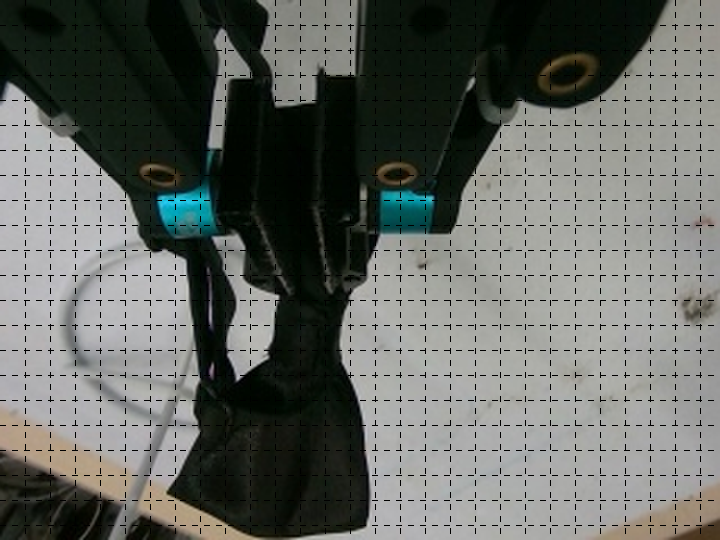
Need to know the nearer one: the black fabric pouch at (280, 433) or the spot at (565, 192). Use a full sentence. Of the black fabric pouch at (280, 433) and the spot at (565, 192), the camera is closer to the black fabric pouch at (280, 433).
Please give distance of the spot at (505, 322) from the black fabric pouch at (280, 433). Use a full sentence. Taking depth into account, the spot at (505, 322) and the black fabric pouch at (280, 433) are 7.8in apart.
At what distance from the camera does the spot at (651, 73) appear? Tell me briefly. Measured from the camera, the spot at (651, 73) is 7.7in away.
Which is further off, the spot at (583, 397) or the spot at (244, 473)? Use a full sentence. Given the spot at (583, 397) and the spot at (244, 473), the farther one from the lens is the spot at (583, 397).
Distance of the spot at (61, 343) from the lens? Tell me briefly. The spot at (61, 343) appears at a camera distance of 10.3in.
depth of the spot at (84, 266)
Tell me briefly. Measured from the camera, the spot at (84, 266) is 9.4in away.
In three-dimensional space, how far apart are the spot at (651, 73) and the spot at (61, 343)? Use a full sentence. In the real scene, the spot at (651, 73) and the spot at (61, 343) are separated by 12.2in, point to point.
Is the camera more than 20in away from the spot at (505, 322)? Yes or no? No.
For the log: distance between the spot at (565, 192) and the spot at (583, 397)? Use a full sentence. The actual distance between the spot at (565, 192) and the spot at (583, 397) is close to 5.8in.
